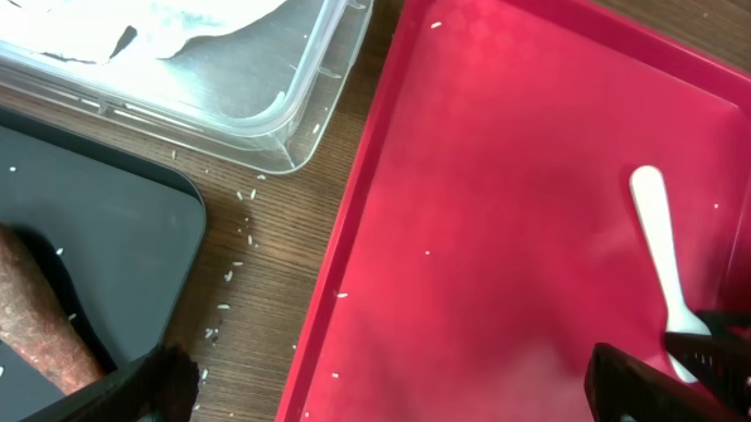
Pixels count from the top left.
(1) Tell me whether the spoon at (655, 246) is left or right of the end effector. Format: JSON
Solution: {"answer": "right"}
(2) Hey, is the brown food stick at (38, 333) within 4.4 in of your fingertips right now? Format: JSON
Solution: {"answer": false}
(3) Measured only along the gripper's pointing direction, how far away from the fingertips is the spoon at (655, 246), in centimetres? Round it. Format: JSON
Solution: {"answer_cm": 18}
